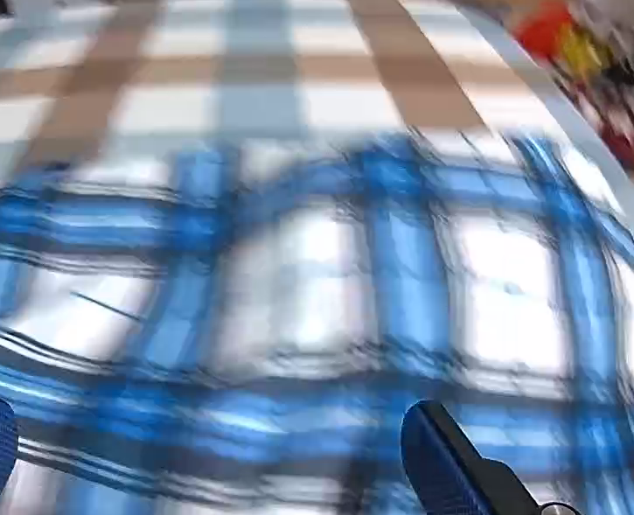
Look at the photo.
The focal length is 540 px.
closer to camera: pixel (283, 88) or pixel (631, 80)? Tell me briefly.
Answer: Pretty sure it's pixel (283, 88).
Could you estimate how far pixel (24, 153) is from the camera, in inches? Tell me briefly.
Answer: Roughly 12.1 inches from the viewpoint.
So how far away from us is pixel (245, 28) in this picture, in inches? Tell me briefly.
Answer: I'd estimate 17.9 inches.
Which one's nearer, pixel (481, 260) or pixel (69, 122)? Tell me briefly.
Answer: Pretty sure it's pixel (481, 260).
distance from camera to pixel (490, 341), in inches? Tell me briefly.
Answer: Pixel (490, 341) sits about 7.3 inches away.
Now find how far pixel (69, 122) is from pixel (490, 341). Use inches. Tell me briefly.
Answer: Estimated: 11.7 inches.
